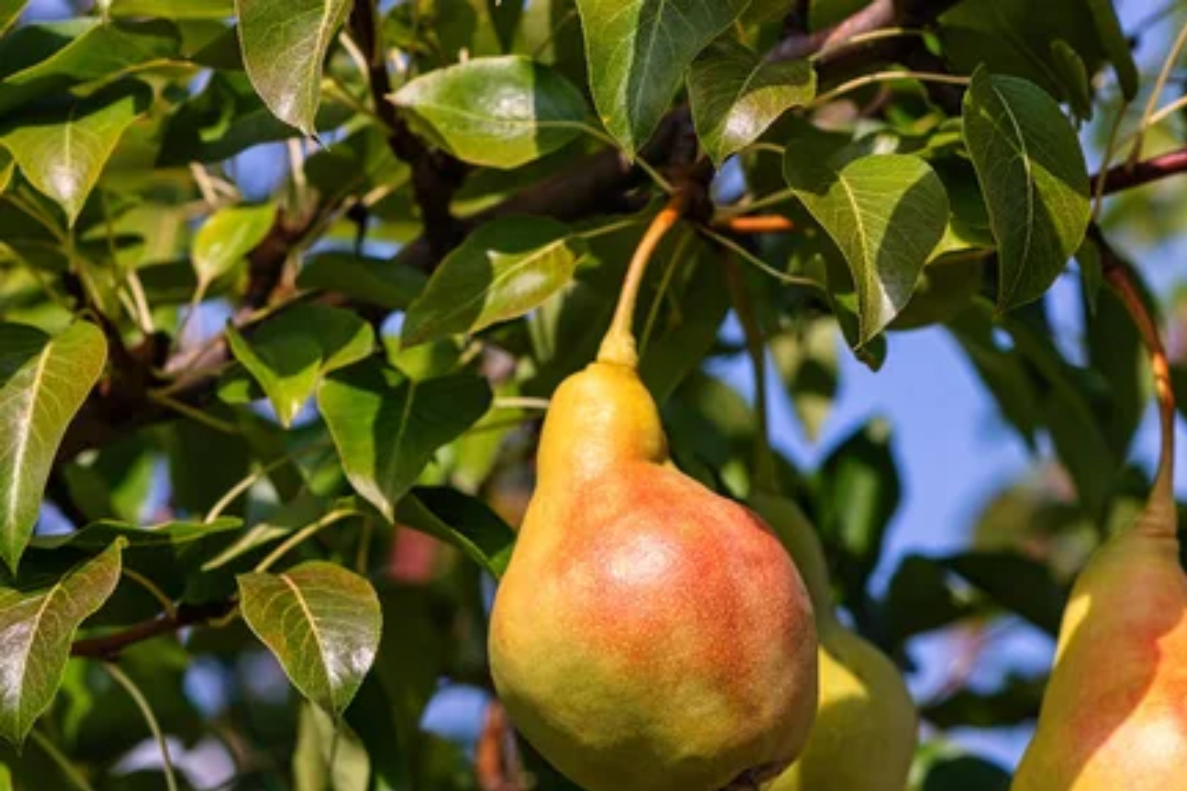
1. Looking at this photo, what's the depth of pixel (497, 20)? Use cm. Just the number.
85.6
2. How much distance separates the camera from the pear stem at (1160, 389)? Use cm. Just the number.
76.4
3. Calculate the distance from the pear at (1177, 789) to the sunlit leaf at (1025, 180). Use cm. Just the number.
12.4
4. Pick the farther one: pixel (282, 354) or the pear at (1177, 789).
pixel (282, 354)
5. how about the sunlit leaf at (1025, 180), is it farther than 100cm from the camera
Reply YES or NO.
NO.
